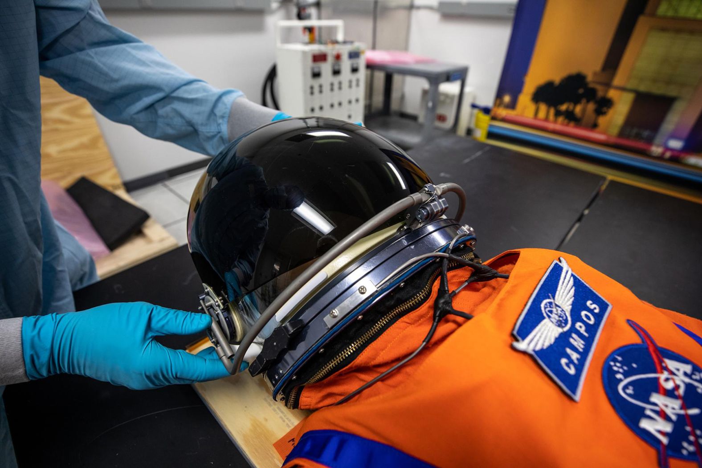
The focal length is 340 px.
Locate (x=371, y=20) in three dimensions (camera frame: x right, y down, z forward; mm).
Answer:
(182, -1881, 2986)

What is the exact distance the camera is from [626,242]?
110 cm

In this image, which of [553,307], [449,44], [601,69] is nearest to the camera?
[553,307]

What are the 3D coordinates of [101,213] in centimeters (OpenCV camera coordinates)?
(-123, -10, 168)

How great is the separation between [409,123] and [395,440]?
324cm

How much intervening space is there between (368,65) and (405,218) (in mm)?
2493

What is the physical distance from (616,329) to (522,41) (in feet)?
7.62

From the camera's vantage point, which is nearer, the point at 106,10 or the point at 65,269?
the point at 65,269

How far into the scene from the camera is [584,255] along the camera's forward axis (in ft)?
3.38

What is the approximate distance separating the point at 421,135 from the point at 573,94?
45.3 inches

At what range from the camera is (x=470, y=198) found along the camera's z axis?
130 cm

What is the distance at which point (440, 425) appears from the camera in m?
0.37

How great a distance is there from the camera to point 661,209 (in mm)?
1344

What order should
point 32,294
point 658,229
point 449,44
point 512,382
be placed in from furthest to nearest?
1. point 449,44
2. point 658,229
3. point 32,294
4. point 512,382

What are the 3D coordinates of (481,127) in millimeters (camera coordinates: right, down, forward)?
(946, -776, 2465)

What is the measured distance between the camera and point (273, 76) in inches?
106

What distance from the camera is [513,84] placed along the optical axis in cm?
228

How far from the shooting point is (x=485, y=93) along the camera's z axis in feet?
9.73

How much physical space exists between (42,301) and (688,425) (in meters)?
1.25

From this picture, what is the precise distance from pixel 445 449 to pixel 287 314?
24cm

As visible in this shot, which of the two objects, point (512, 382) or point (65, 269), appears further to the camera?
point (65, 269)

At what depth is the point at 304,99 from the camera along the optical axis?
233cm

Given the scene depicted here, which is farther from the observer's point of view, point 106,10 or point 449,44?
point 449,44
